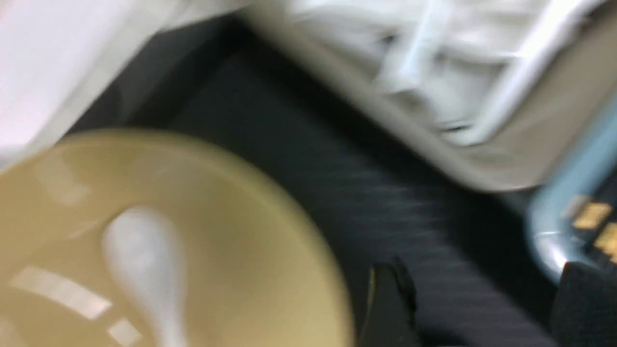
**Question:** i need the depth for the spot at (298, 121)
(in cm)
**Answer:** 30.2

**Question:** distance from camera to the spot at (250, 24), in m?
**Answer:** 0.292

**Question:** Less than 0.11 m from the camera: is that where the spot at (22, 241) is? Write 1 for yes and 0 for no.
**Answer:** 0

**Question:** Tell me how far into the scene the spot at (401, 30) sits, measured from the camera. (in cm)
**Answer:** 25.3

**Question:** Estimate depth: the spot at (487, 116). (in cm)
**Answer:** 25.0

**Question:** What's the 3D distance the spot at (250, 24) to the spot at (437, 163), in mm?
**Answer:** 157

